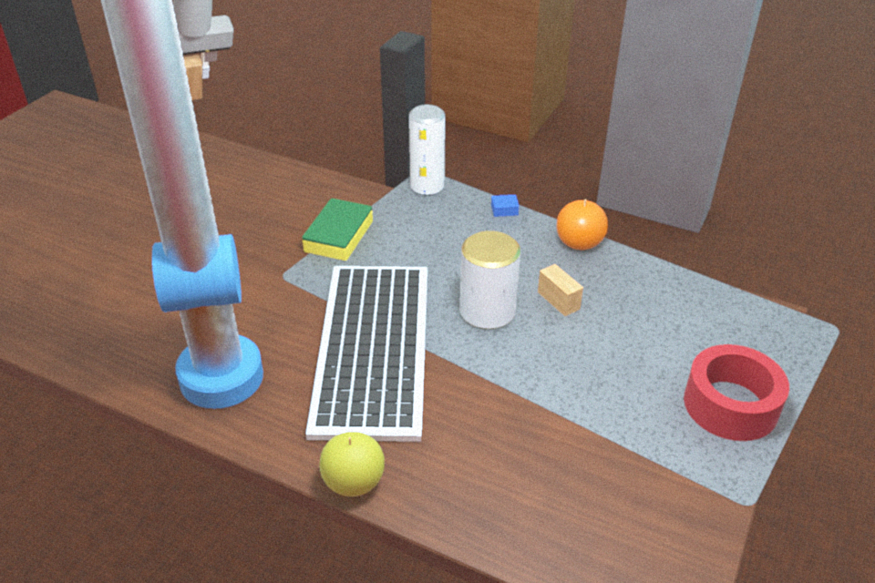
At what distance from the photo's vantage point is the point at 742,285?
2.375 meters

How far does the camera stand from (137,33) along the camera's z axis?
0.745 meters

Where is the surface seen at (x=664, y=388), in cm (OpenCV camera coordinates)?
(27.6, 11.8, 105.1)

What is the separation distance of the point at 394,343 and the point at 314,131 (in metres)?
2.039

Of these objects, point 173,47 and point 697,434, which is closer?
point 173,47

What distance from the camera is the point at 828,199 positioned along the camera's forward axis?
8.836ft

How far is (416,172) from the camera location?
133.5cm

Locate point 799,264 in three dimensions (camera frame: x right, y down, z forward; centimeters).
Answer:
(102.3, -7.6, 244.5)

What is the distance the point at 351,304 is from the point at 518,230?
298 mm

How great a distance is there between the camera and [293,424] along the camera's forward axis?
100.6 cm

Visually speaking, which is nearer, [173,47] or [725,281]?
[173,47]

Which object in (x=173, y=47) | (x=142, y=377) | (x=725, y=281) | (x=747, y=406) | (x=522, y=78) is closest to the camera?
(x=173, y=47)

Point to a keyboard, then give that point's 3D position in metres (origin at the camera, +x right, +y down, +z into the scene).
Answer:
[372, 355], at (-0.081, 0.079, 1.071)

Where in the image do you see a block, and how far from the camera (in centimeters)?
(194,76), 113.6 centimeters

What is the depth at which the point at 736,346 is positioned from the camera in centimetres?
103.7

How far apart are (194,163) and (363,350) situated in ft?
1.102

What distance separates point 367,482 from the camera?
0.899 metres

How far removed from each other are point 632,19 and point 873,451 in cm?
121.0

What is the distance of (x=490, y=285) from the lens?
1.076 m
